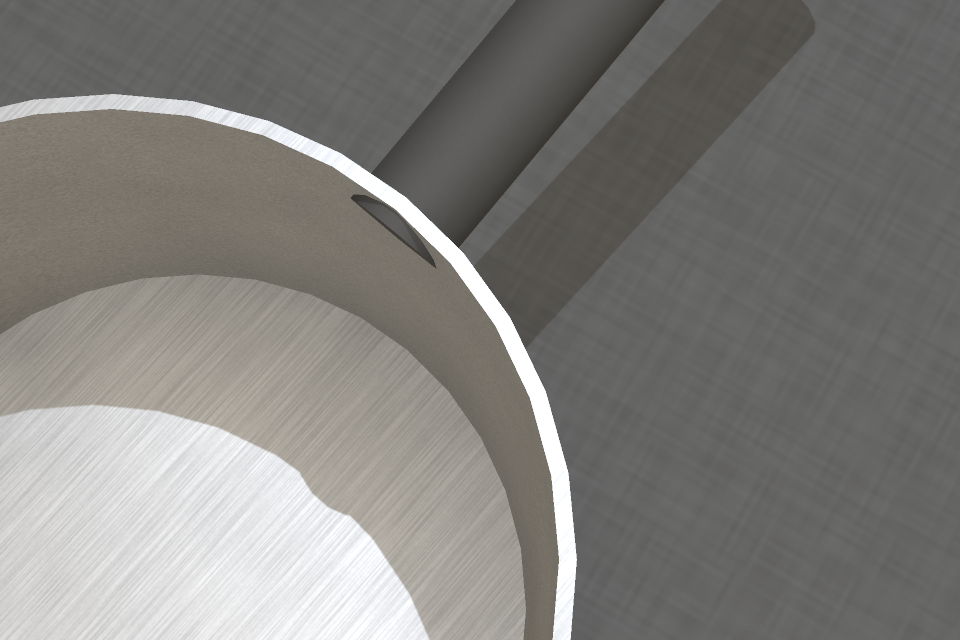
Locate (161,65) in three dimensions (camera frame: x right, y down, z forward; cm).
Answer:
(-8.2, -6.5, 38.1)

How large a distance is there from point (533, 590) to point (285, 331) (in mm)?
91

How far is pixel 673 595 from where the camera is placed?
34.4 centimetres

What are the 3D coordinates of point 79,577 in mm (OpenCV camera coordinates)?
(-92, 59, 341)

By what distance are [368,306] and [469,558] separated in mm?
63

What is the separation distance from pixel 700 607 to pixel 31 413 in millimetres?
163

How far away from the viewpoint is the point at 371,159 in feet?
1.227

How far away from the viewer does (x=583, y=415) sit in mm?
356

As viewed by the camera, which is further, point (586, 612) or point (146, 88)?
point (146, 88)

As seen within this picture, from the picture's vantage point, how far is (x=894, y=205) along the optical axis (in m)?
0.371

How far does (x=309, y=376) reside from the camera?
354 millimetres

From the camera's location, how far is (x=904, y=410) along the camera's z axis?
35.6cm

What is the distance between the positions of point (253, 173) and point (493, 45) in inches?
2.17

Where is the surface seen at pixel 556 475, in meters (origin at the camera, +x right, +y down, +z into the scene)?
(0.013, 0.027, 0.256)

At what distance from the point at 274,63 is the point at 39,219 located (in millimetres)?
89

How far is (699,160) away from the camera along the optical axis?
14.73 inches

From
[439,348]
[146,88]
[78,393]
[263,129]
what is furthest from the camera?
[146,88]

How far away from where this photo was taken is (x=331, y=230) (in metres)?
0.306

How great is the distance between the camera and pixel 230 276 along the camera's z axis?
360 millimetres

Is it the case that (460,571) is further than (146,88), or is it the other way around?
(146,88)

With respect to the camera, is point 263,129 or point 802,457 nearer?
point 263,129

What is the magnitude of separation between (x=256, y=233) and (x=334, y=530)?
71 mm

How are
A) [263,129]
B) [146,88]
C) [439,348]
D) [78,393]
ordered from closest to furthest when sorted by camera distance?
[263,129] < [439,348] < [78,393] < [146,88]
